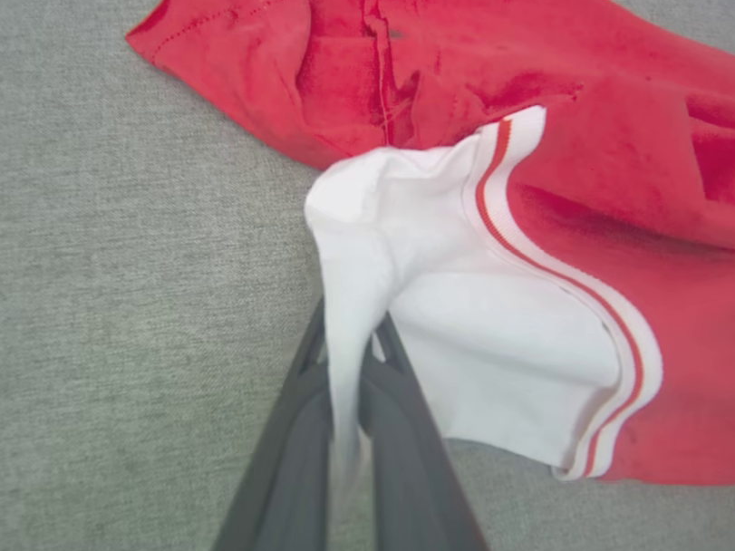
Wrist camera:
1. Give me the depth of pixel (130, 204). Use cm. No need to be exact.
I'd say 15 cm.
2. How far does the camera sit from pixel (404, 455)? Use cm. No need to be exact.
I'd say 7 cm.
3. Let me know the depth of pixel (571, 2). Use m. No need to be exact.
Maybe 0.20 m.
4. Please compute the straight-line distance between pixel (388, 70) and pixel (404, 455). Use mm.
Close to 147 mm.
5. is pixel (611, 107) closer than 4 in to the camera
no
